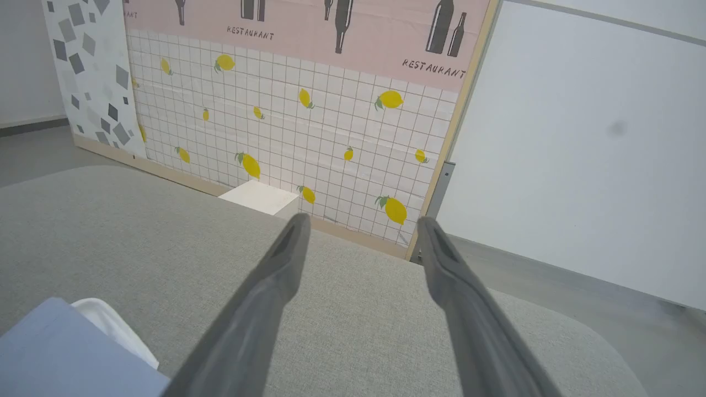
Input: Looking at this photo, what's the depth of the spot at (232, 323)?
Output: 59 mm.
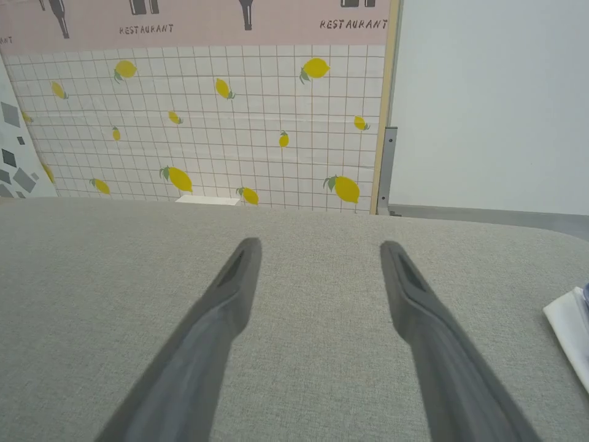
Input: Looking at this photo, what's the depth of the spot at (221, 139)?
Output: 977 mm.
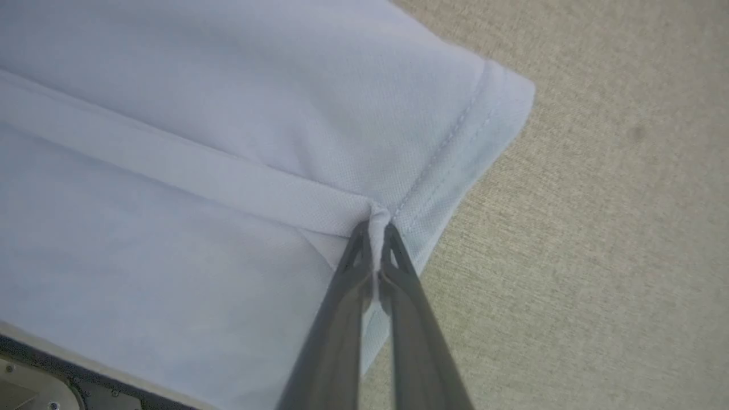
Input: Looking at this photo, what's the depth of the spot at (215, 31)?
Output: 94 mm.
